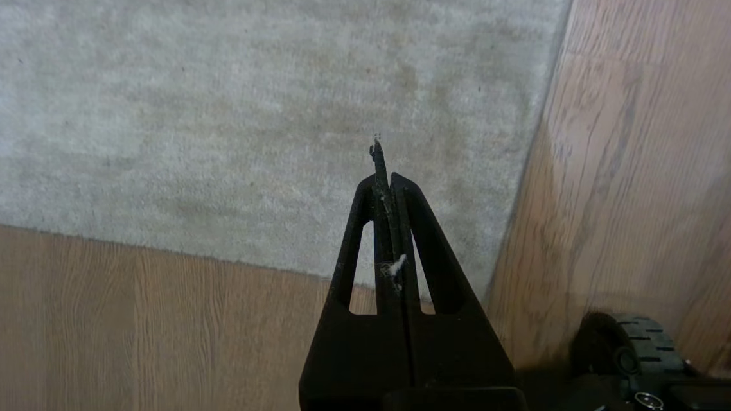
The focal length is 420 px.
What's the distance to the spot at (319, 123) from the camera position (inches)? 20.6
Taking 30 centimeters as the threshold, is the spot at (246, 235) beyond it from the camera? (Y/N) Y.
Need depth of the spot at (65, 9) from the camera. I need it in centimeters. 48.8
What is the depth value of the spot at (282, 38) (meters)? 0.500
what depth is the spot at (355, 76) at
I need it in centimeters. 51.1
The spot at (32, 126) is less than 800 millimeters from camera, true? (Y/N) Y.
